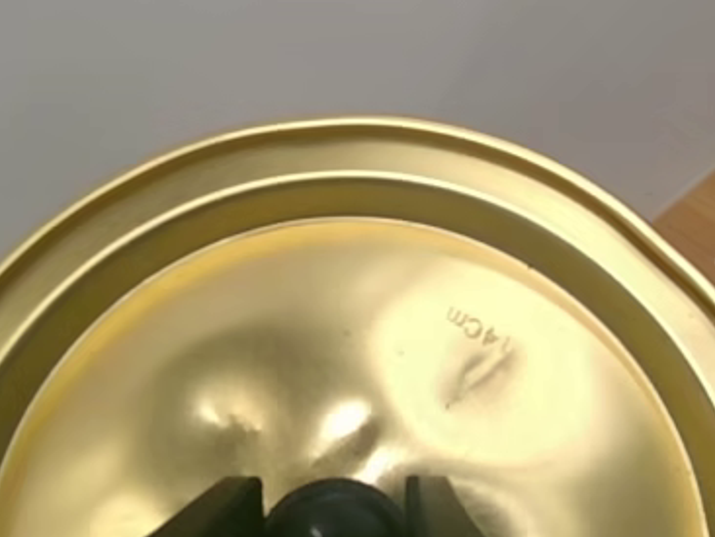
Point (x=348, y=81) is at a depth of 32.5 cm.
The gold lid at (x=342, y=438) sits 14.4 cm from the camera.
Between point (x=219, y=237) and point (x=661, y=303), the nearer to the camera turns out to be point (x=661, y=303).
